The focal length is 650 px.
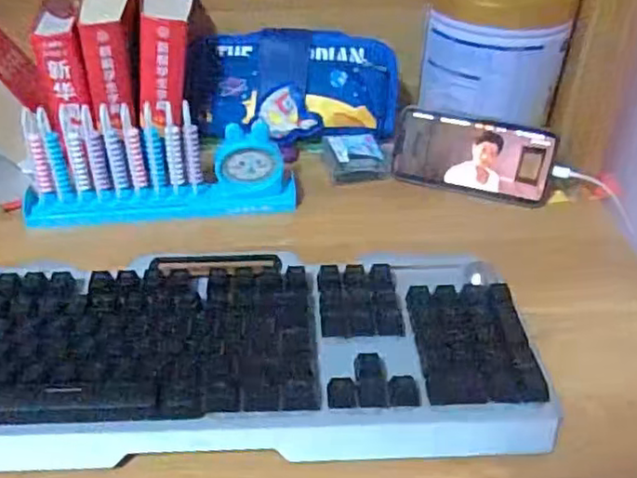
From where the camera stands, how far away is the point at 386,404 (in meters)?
0.41

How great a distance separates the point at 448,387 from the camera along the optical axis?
41.4 centimetres

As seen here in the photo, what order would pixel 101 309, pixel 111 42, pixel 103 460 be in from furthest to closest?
pixel 111 42, pixel 101 309, pixel 103 460

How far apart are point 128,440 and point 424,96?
427 mm

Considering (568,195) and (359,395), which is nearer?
(359,395)

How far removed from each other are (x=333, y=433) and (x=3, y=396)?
203 mm

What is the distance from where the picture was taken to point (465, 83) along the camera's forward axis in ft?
1.98

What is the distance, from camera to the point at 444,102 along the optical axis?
621mm

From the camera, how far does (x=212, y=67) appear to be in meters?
0.67

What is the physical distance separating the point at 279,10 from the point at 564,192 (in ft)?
1.16

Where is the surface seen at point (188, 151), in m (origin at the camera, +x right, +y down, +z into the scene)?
(-0.116, -0.079, 0.575)

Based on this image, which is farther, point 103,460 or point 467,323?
point 467,323

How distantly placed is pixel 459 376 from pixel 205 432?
6.44 inches

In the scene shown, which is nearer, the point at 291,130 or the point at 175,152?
the point at 175,152

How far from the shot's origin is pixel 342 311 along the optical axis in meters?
0.46

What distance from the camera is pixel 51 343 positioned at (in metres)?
0.41

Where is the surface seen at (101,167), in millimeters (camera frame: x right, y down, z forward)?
(-193, -63, 571)

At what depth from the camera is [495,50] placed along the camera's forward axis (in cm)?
58.4

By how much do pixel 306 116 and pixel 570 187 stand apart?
266mm

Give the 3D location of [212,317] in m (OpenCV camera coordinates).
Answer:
(-0.072, 0.054, 0.440)

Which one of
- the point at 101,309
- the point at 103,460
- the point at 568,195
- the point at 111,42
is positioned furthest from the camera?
the point at 568,195

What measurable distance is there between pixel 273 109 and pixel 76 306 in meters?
0.30

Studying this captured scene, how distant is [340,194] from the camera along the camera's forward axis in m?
0.68
